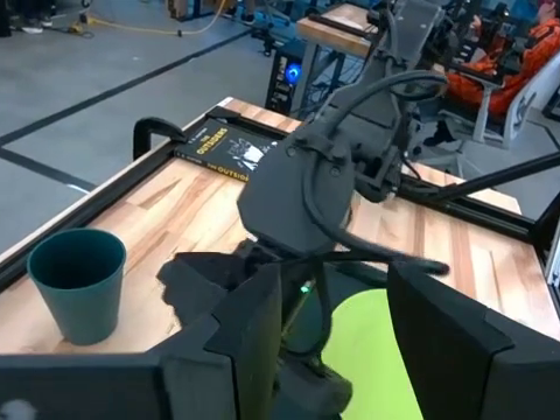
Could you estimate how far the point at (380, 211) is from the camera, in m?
0.719 m

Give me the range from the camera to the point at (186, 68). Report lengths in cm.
329.8 cm

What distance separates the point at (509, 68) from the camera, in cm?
158.3 cm

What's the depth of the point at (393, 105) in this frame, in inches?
12.2 in

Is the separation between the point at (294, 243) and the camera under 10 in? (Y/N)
Y

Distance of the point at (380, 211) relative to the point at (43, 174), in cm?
178.0 cm

